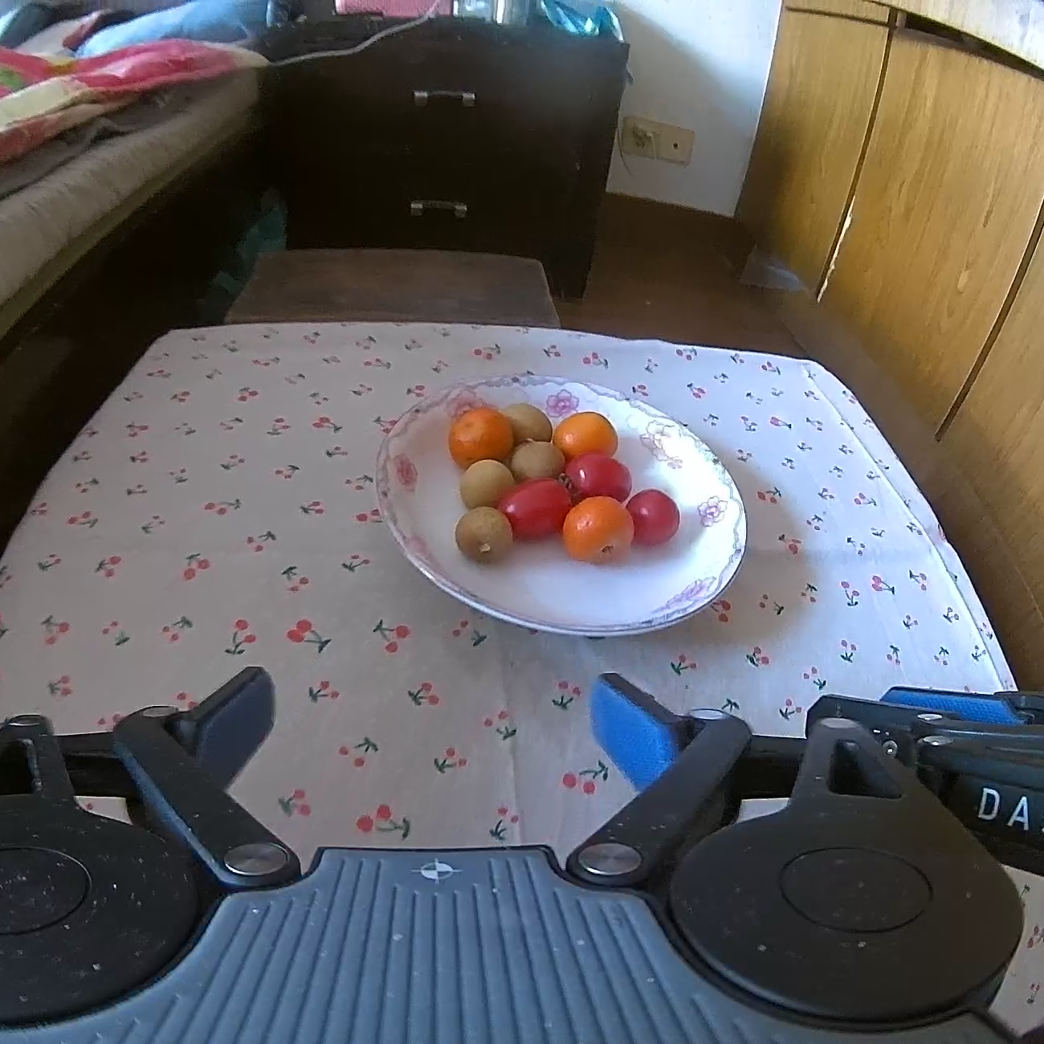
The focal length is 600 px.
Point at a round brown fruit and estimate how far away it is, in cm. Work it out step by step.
Location: (484, 538)
Edges: (463, 514), (504, 555)
Size in the image = √((504 − 463)² + (555 − 514)²) = 58 px
Actual size ≈ 2.6 cm
Distance = focal length × actual size ÷ size in the image = 600 × 2.6 ÷ 58 = 26.9 cm
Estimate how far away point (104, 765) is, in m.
0.084
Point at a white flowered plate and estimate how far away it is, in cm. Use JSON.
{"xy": [538, 589], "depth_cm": 27.0}
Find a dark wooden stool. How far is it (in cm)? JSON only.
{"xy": [292, 284], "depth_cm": 49.5}
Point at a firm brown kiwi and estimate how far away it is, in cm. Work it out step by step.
Location: (533, 458)
Edges: (510, 463), (563, 457)
Size in the image = √((563 − 510)² + (463 − 457)²) = 53 px
Actual size ≈ 2.7 cm
Distance = focal length × actual size ÷ size in the image = 600 × 2.7 ÷ 53 = 30.6 cm
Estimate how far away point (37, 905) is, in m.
0.045
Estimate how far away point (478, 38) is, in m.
0.659
